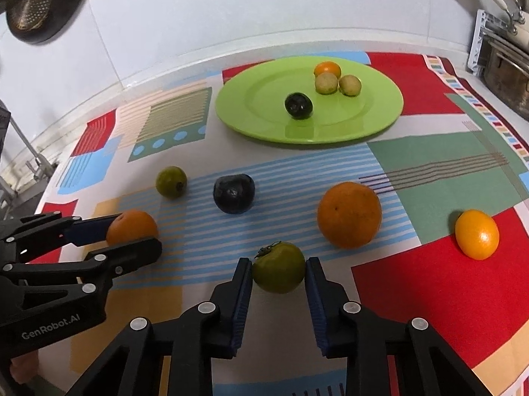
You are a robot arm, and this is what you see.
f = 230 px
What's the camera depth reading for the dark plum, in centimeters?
20.7 centimetres
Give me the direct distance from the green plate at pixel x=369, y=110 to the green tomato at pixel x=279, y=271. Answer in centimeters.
19.3 centimetres
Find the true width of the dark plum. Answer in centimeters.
2.8 centimetres
